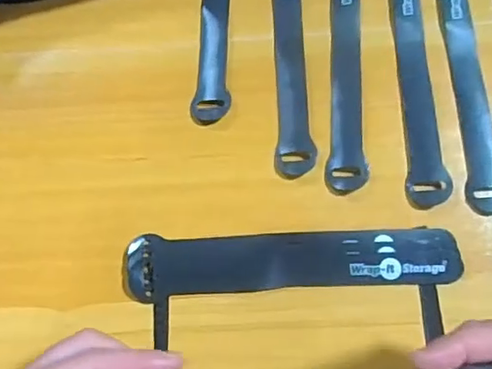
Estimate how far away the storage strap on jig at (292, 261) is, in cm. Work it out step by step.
Edges: (123, 268), (461, 261)
Actual size ≈ 21.0 cm
Size in the image = √((461 - 123)² + (268 - 261)²) = 338 px
Focal length ≈ 530 px
Depth = focal length · actual size / size in the image = 530 · 21.0 / 338 = 32.9 cm
